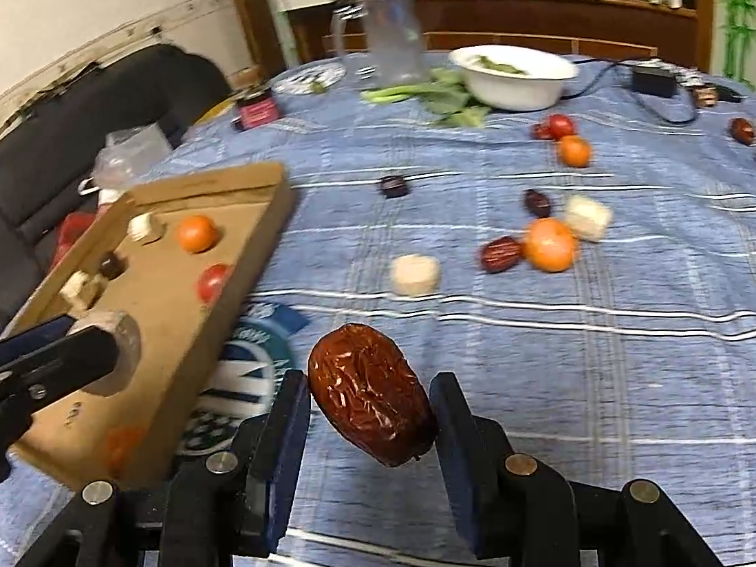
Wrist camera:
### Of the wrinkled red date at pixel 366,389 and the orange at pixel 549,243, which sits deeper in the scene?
the orange

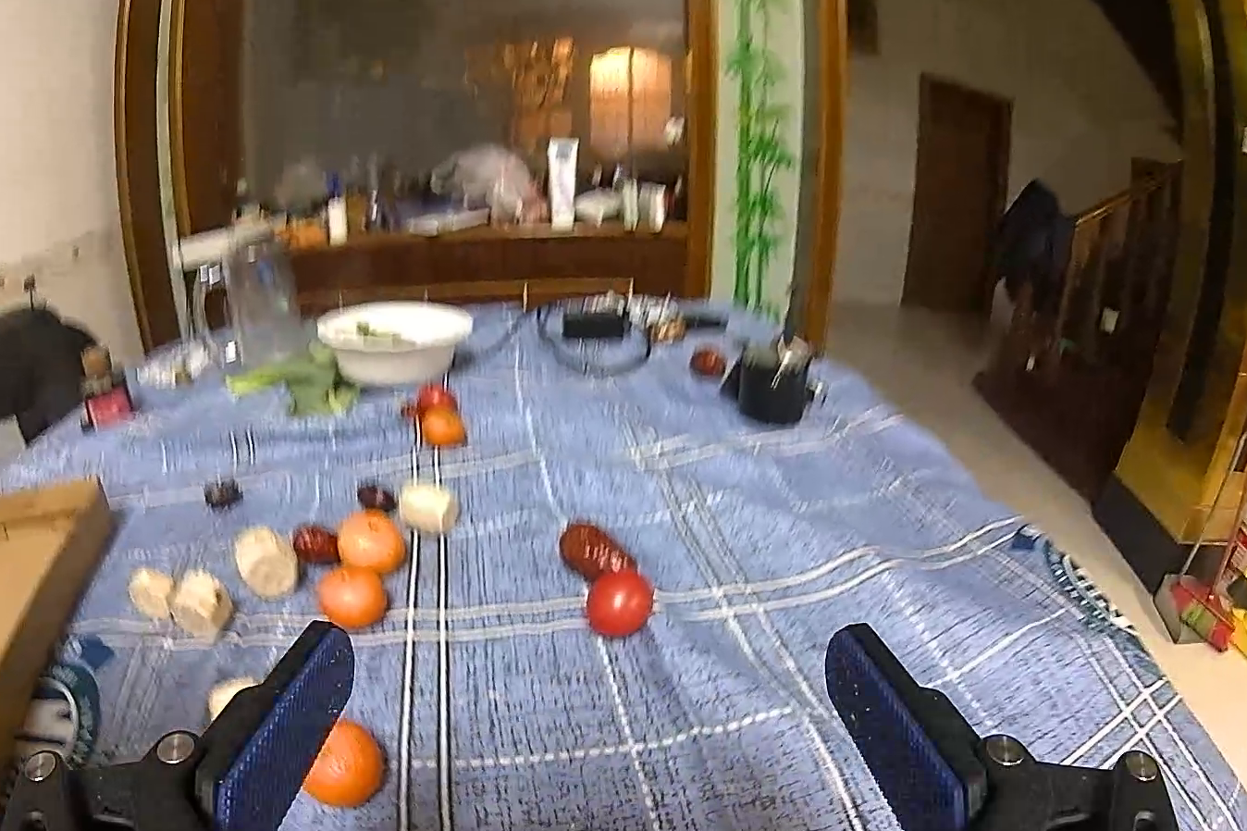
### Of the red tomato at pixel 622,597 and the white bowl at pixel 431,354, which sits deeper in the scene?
the white bowl

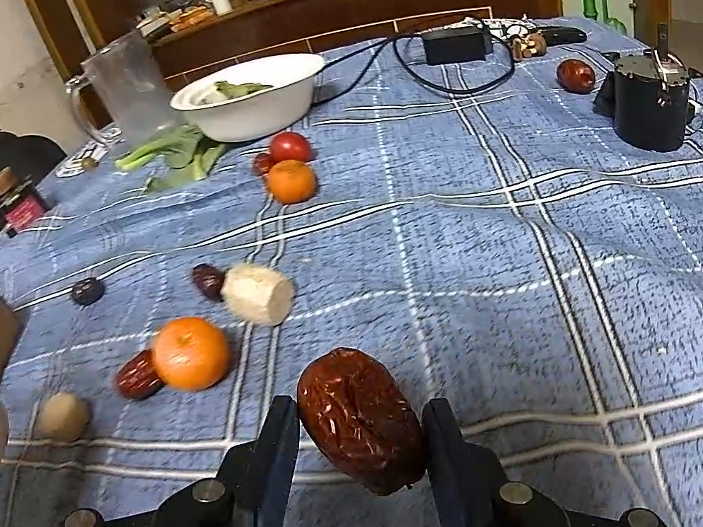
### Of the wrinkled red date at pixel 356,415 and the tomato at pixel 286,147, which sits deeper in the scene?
the tomato

